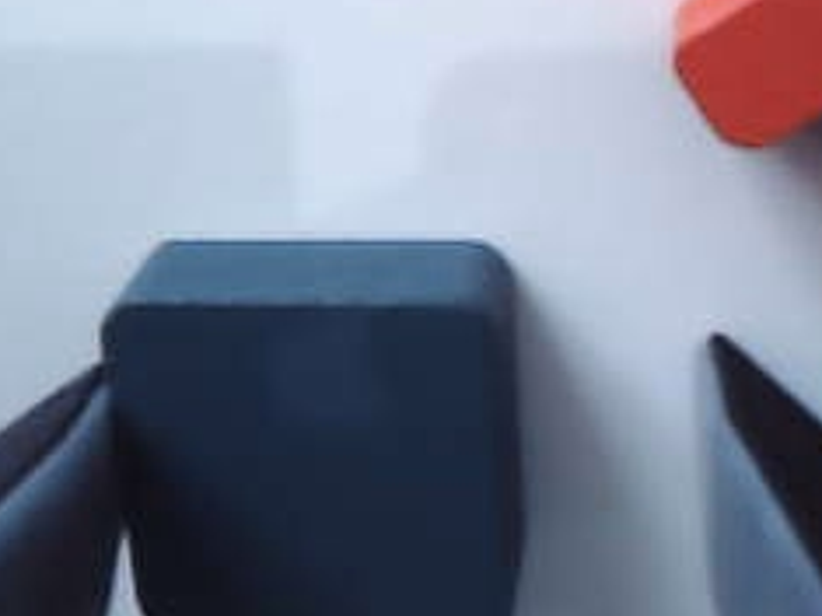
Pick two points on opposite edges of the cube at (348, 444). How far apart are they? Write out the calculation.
Physical span: about 2.9 cm
Edge pixels: (120, 444), (515, 444)
Span in pixels = 515 - 120 = 395 px
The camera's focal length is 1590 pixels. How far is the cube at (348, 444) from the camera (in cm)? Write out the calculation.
Depth = focal length * physical span / span in pixels = 1590 * 2.9 / 395 = 11.7 cm
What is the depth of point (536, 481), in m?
0.142
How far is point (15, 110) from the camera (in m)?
0.136
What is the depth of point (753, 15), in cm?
11.4
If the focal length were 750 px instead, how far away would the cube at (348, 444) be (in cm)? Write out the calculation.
Depth = focal length * physical span / span in pixels = 750 * 2.9 / 395 = 5.5 cm
